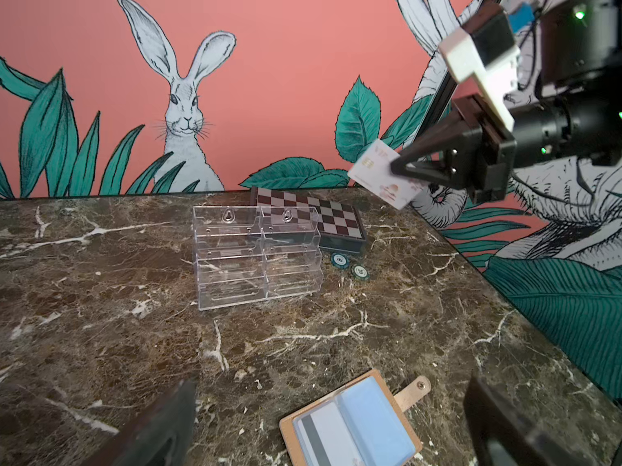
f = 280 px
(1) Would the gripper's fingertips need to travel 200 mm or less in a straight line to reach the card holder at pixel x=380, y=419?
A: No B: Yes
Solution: A
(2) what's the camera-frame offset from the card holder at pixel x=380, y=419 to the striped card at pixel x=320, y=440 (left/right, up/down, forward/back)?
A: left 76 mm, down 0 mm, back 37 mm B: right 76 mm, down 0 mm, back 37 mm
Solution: A
